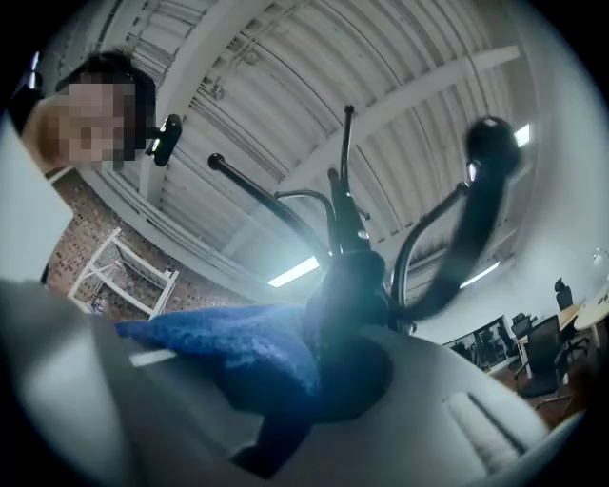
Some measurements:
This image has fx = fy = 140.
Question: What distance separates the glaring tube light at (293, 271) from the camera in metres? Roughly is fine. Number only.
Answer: 1.9

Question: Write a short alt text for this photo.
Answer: A fisheye view looking up past a black stand with curved arms and a blue fabric item toward a white ribbed ceiling, with a person at the left.

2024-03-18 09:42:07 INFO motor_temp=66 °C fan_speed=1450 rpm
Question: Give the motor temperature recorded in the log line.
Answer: 66 °C

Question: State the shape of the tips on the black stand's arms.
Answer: Rounded, like knobs

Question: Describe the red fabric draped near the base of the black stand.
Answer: The fabric near the base of the black stand is blue, not red.

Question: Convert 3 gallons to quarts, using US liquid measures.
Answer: 3 US gallons is 12 quarts.

